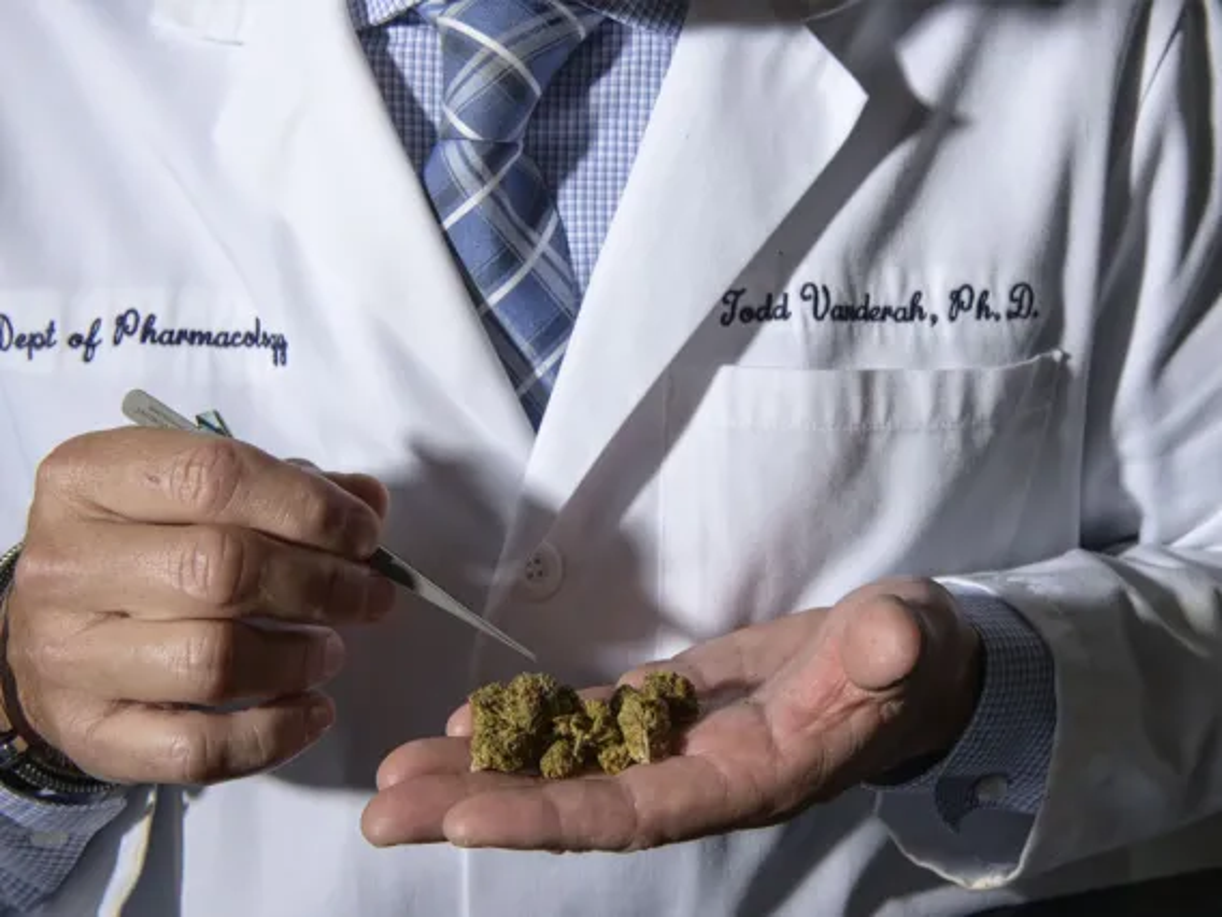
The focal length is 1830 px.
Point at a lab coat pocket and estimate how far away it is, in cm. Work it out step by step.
Pixel: (844, 483)
Opposite edges: (663, 526), (1050, 427)
Size in the image = sqrt((1050 - 663)^2 + (526 - 427)^2) = 399 px
True size ≈ 12.7 cm
Depth = focal length * true size / size in the image = 1830 * 12.7 / 399 = 58.2 cm
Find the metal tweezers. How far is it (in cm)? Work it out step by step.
Pixel: (377, 562)
Opposite edges: (128, 394), (532, 657)
Size in the image = sqrt((532 - 128)^2 + (657 - 394)^2) = 482 px
True size ≈ 13.8 cm
Depth = focal length * true size / size in the image = 1830 * 13.8 / 482 = 52.4 cm
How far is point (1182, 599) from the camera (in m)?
0.587
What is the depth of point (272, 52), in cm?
58.0
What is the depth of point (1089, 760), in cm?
55.7
